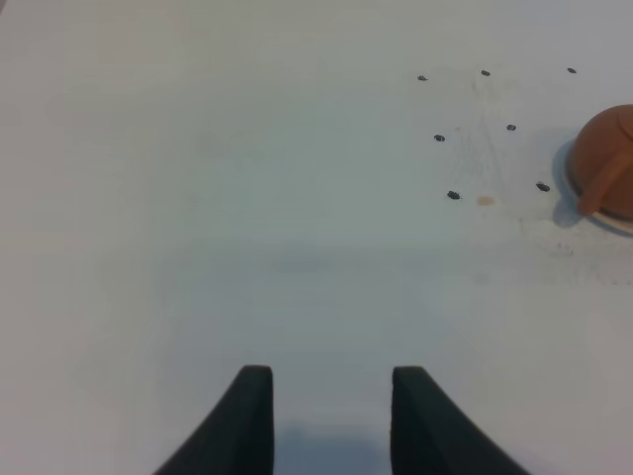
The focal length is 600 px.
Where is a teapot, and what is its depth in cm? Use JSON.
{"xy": [605, 163], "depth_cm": 42.2}
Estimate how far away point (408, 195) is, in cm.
45.8
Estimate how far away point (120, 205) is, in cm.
44.2
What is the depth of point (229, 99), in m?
0.525
